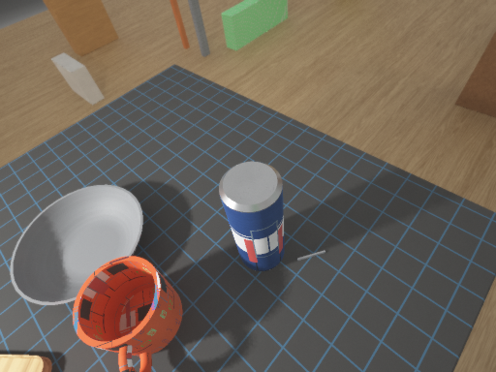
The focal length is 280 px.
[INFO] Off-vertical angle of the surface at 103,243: 90°
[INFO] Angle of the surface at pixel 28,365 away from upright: 90°
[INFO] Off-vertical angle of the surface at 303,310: 90°
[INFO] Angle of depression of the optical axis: 52°
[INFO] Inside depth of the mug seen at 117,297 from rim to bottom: 7 cm
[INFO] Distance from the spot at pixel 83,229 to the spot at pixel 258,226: 27 cm
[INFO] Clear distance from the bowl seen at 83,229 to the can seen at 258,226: 11 cm
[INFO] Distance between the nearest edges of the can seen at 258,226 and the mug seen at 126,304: 8 cm
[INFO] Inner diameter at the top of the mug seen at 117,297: 7 cm
